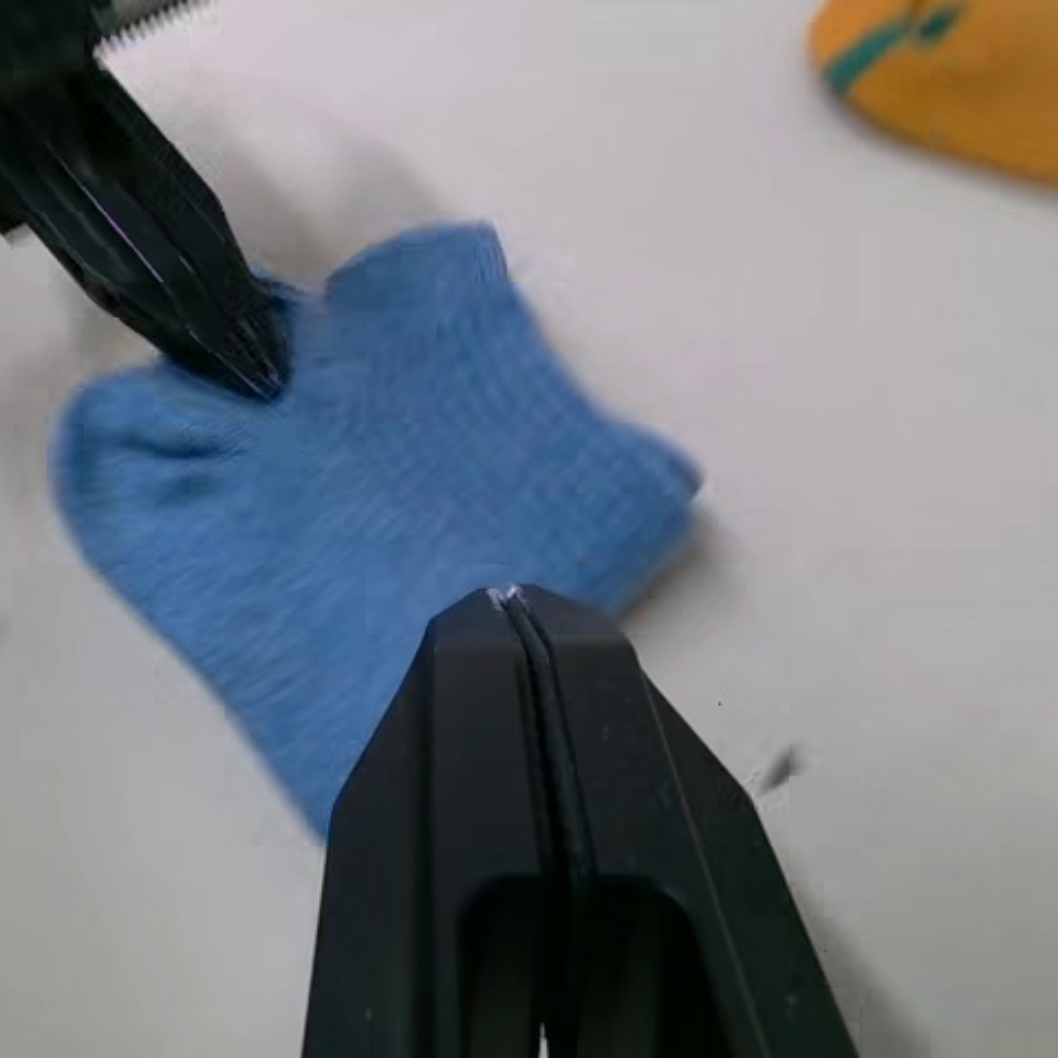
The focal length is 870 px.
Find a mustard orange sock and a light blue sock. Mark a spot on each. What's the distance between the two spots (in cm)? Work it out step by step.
Mustard orange sock: pixel (1021, 87), depth ≈ 18.5 cm
Light blue sock: pixel (292, 538), depth ≈ 15.1 cm
Gap across the image ≈ 18.2 cm
Depth gap = 18.5 − 15.1 = 3.4 cm
Distance = √(gap across the image² + depth gap²) = √(18.2² + 3.4²) = 18.5 cm
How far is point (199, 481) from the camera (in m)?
0.161
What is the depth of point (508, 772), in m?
0.064
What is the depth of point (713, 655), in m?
0.134
